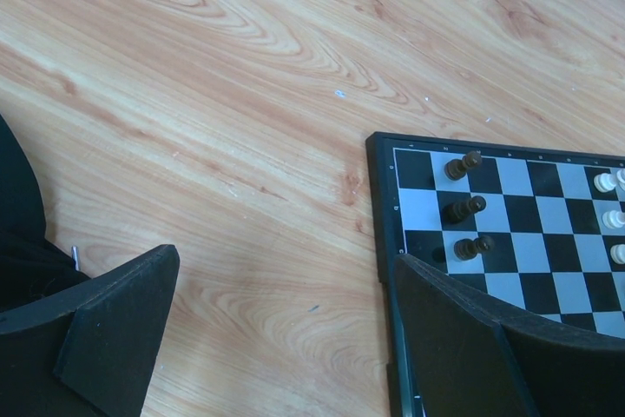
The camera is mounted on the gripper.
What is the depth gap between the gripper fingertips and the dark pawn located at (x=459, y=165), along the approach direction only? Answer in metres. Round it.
0.13 metres
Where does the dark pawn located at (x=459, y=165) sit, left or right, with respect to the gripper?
right
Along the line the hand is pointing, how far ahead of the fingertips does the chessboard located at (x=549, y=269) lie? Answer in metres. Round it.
0.08 metres
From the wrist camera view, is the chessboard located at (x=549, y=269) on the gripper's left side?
no
